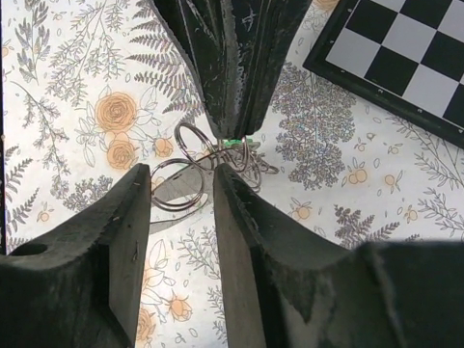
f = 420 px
Input: Project the fingertip-to-black-and-white checkerboard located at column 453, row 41 vector onto the approach axis: how long is it, in m? Just the number.
Output: 0.203
Input: Estimate the left/right move needed to align the gripper with the black-and-white checkerboard. In m, please.
Output: 0.236 right
